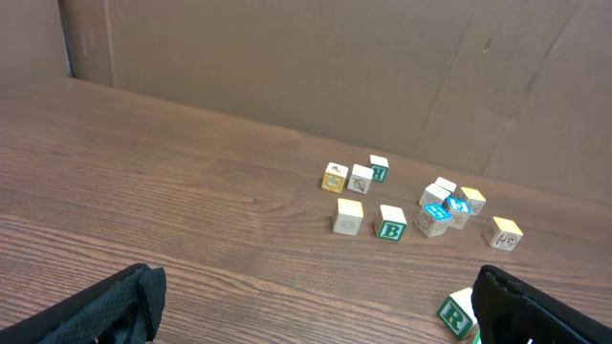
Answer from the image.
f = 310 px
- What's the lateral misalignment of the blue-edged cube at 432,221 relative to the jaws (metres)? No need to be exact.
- Looks like 0.16 m to the right.
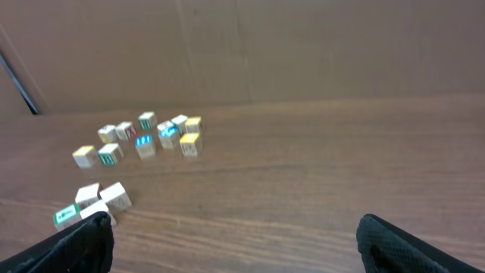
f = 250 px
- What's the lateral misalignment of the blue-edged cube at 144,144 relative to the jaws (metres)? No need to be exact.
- Looks like 0.19 m to the left.
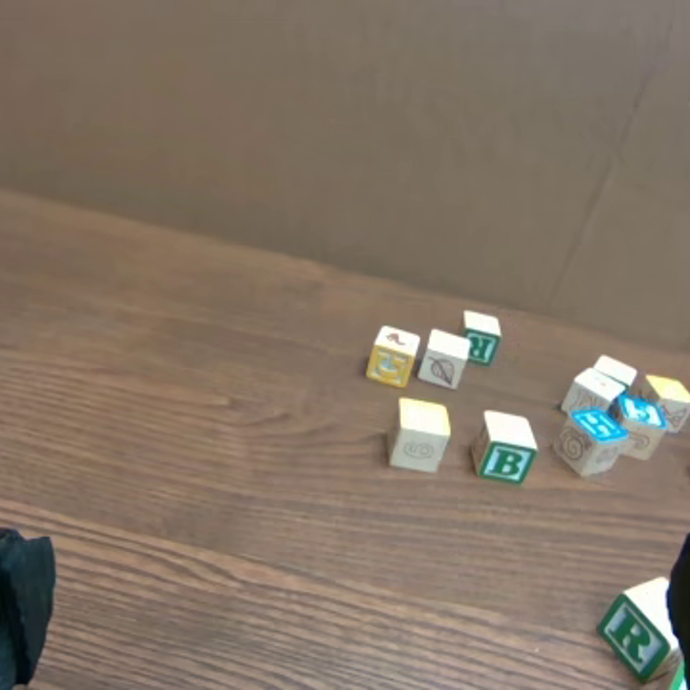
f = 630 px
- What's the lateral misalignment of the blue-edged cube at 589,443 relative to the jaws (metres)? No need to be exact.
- Looks like 0.16 m to the right.
